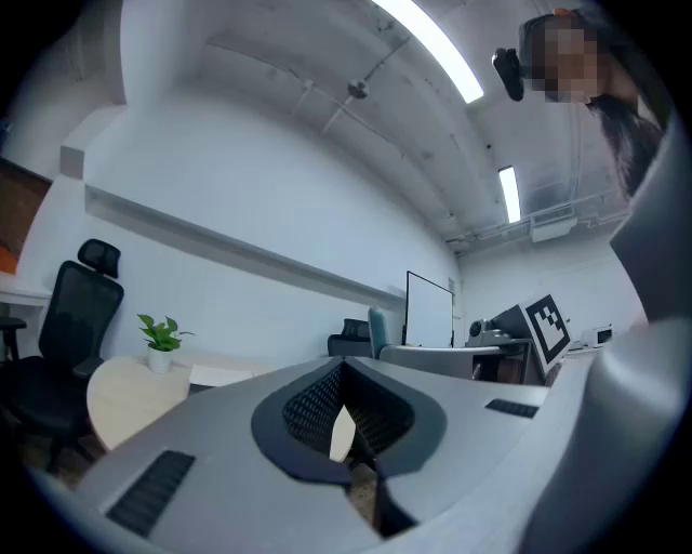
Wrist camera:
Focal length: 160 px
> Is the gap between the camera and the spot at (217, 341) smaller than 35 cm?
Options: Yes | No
No
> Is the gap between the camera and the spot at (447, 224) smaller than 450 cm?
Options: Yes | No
Yes
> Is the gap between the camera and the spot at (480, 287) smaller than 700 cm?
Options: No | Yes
Yes
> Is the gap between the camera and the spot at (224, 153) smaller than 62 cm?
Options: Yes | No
No
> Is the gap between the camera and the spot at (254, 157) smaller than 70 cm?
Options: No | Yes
No
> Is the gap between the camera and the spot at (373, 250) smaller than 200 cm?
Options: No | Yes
Yes
